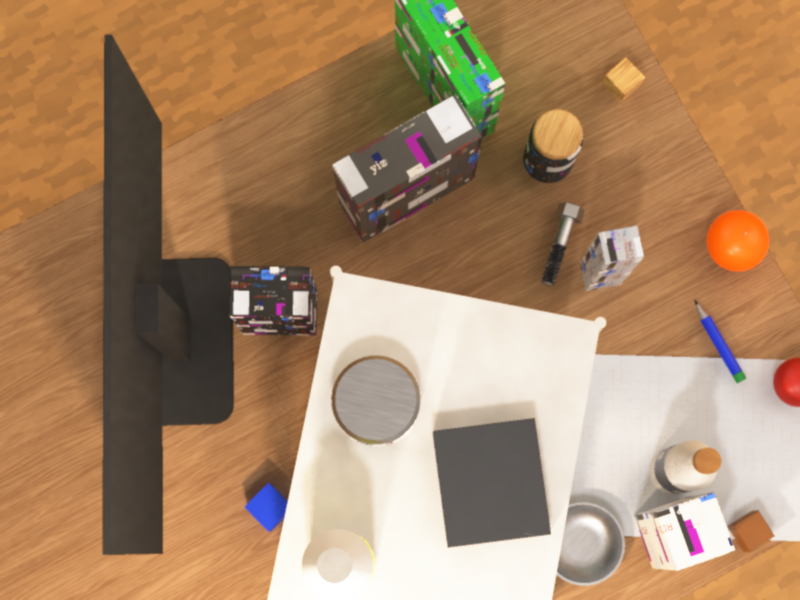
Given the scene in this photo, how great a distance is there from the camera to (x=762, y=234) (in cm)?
192.7

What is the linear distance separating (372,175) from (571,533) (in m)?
0.531

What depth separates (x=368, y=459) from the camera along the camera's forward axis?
4.741 ft

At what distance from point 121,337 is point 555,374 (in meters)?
0.476

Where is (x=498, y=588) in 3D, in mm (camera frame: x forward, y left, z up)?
(1425, -94, -274)

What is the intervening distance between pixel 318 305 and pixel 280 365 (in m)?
0.094

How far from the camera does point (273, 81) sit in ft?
9.574

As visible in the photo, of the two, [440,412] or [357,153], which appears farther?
[357,153]

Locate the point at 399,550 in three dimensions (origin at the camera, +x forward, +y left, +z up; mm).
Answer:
(1431, 0, -239)

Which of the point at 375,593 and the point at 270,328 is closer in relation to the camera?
the point at 375,593

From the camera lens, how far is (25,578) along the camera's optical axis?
1922 mm

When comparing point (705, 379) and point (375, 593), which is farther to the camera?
point (705, 379)

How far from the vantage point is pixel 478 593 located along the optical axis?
1.424 metres

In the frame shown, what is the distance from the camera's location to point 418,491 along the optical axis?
1.440 meters

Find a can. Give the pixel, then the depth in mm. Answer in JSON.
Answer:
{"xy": [376, 400], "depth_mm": 1419}

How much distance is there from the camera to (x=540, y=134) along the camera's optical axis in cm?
188.2

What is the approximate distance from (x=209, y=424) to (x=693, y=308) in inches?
25.71

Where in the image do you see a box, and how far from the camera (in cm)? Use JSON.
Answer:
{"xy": [408, 168], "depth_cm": 179.5}

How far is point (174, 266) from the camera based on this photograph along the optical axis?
1.978m
